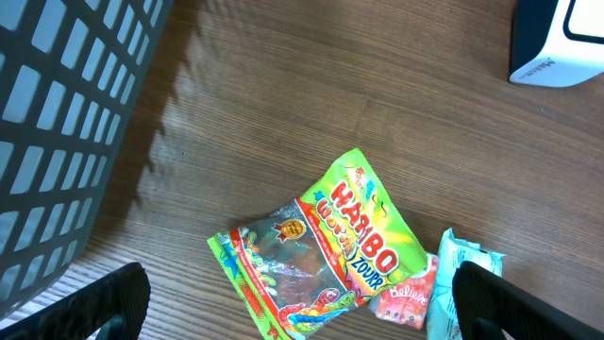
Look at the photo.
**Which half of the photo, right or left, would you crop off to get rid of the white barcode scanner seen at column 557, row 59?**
right

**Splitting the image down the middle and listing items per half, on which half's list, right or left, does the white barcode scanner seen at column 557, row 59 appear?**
right

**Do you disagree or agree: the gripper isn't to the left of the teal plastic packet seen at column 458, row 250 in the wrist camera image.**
disagree

